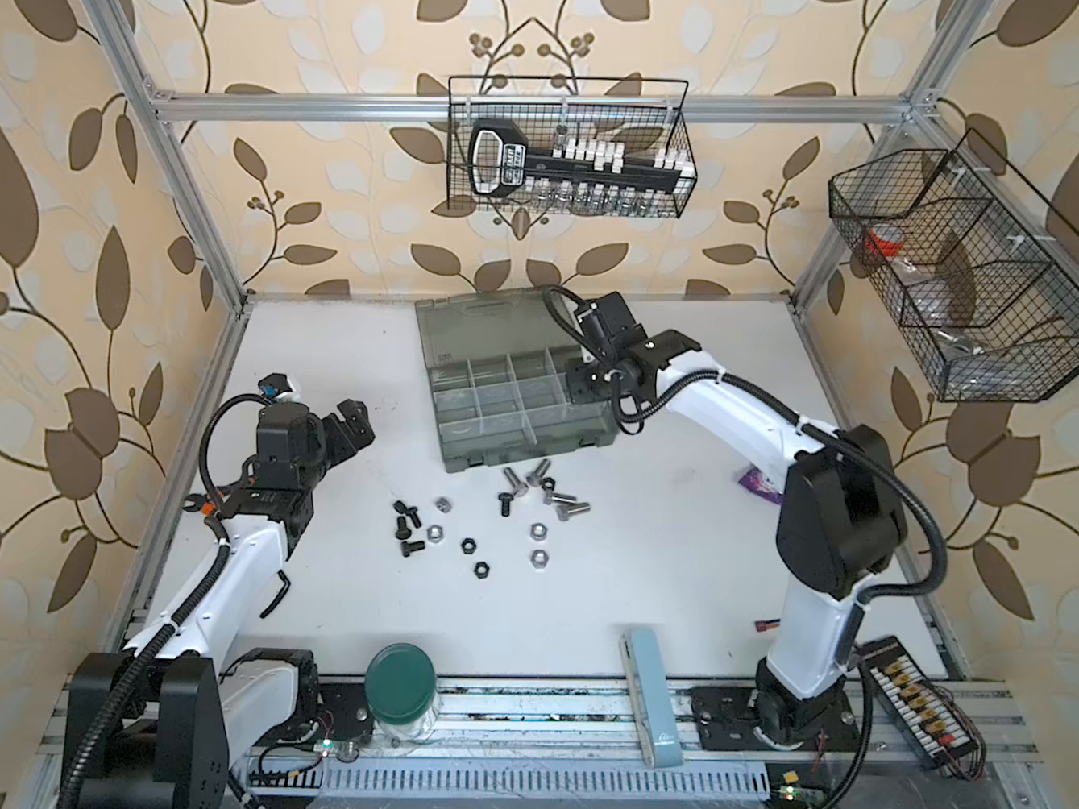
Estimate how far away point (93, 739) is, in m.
0.378
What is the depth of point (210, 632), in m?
0.459
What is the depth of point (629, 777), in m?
0.718
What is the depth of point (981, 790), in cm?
70.7
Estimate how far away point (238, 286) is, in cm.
124.2
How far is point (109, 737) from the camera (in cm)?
43.3
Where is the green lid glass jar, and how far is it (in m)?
(400, 682), 0.686 m
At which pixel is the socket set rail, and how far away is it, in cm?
(568, 176), 85.8 cm
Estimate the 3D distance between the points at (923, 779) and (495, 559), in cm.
57.6
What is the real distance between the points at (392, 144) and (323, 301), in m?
0.376
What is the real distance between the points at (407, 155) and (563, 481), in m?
0.607
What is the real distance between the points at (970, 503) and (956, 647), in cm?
21.2
